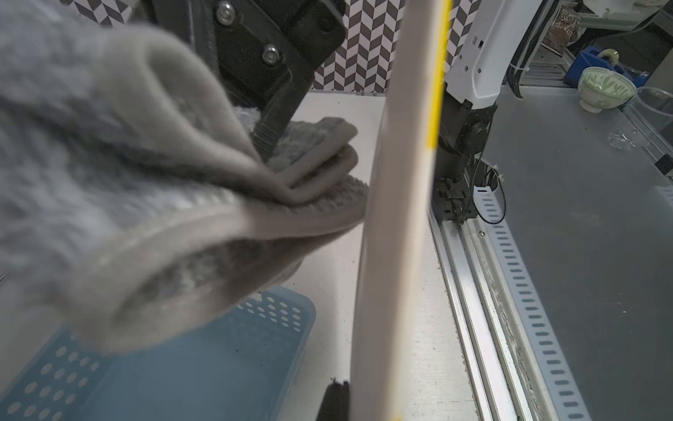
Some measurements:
camera proximity the spot at pixel (507, 242) vs the spot at pixel (528, 12): spot at pixel (528, 12)
far object the spot at pixel (242, 346) vs the spot at pixel (541, 212): spot at pixel (541, 212)
depth reading for the spot at pixel (312, 395) (centimeters): 33
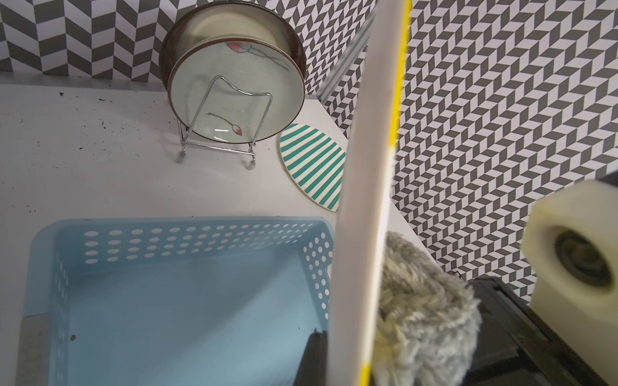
camera proximity the spot at pixel (176, 178) vs the spot at pixel (519, 125): spot at pixel (176, 178)
far object the spot at pixel (98, 105) vs the spot at pixel (499, 137): spot at pixel (499, 137)
depth reading for the spot at pixel (49, 366) (centimeters): 16
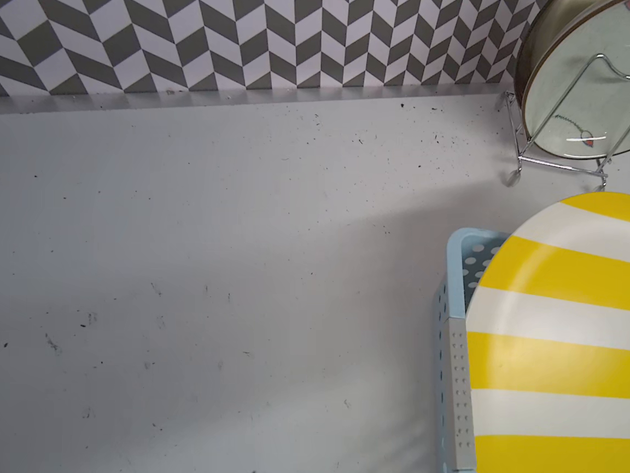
camera proximity the spot at pixel (192, 290) vs the spot at pixel (176, 99): spot at pixel (192, 290)
far object the spot at pixel (330, 132) vs the spot at pixel (486, 276): spot at pixel (330, 132)
depth reading for the spot at pixel (402, 186) (centimeters): 38
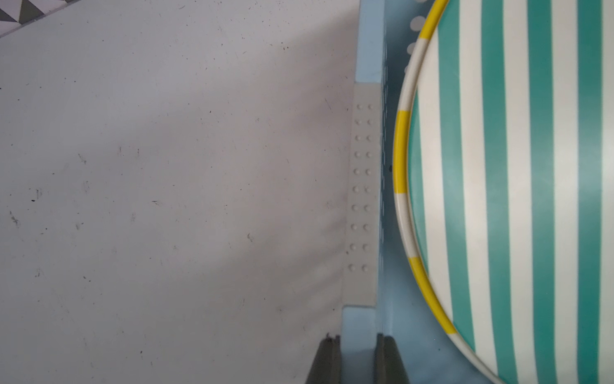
camera proximity the spot at pixel (59, 247) vs the spot at pixel (209, 284): spot at pixel (209, 284)
far object the spot at pixel (598, 196) vs the spot at pixel (55, 128): spot at pixel (55, 128)
depth reading for the spot at pixel (561, 96) (centimeters): 10
